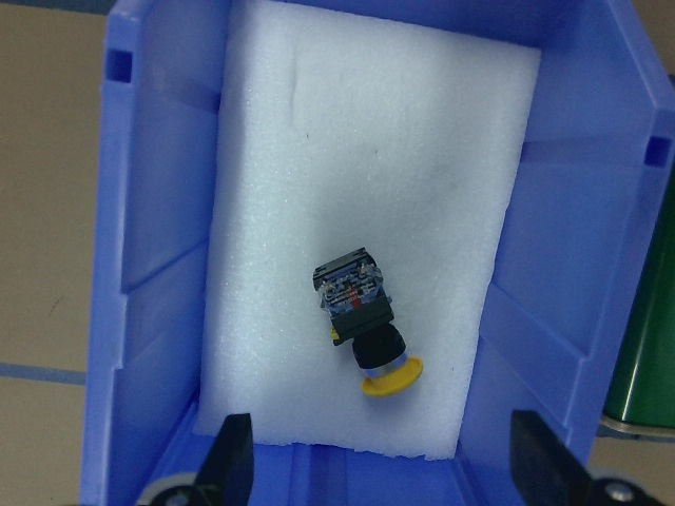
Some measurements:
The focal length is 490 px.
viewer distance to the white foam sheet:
0.275 metres.
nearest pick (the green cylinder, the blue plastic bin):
The blue plastic bin.
